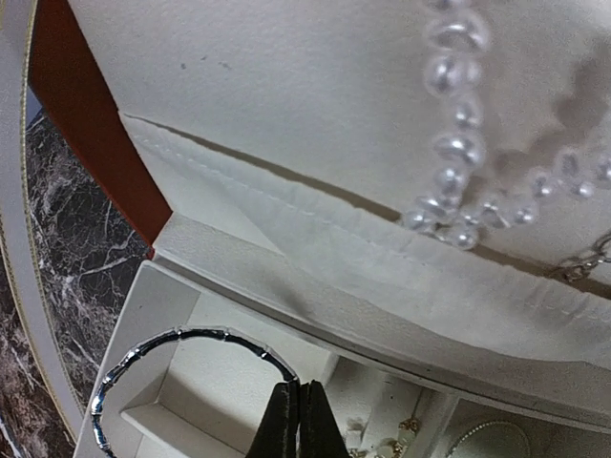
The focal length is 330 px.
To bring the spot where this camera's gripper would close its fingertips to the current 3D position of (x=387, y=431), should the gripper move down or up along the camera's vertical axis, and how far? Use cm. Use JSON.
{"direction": "down", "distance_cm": 4.7}

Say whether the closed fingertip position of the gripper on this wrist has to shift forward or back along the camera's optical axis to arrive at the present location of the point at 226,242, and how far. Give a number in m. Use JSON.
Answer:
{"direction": "forward", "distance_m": 0.030}

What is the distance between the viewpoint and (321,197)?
0.078 m

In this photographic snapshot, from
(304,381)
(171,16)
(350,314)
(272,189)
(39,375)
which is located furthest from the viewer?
(39,375)

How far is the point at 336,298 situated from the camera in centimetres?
11.0

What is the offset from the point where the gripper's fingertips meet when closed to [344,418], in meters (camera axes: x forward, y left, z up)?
(0.048, -0.023, -0.041)

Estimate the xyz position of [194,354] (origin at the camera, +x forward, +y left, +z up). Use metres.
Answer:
(0.166, 0.057, -0.069)

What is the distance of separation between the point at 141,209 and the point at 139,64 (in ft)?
0.209

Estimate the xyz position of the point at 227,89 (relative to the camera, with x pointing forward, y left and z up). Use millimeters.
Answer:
(64, 15, 30)

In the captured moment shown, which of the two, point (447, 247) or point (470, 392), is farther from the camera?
point (470, 392)

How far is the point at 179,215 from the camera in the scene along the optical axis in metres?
0.131

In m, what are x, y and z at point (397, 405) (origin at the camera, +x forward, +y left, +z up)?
(0.139, -0.049, -0.086)

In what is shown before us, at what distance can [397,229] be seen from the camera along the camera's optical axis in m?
0.072

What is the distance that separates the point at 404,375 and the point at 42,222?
11.61 inches

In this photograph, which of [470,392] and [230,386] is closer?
[470,392]

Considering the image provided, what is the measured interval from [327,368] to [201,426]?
78mm

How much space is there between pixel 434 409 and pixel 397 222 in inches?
4.17

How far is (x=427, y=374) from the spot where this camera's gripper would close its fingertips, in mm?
44

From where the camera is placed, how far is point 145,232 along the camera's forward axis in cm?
12.4

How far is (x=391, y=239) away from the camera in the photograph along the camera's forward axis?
74 millimetres

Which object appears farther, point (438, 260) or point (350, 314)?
point (350, 314)

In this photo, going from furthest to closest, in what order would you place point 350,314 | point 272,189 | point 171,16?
1. point 350,314
2. point 272,189
3. point 171,16

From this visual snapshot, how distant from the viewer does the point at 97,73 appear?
7.4cm

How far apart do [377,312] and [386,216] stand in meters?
0.045

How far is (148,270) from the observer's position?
128 millimetres

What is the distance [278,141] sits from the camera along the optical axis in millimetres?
71

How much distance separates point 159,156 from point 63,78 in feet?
0.131
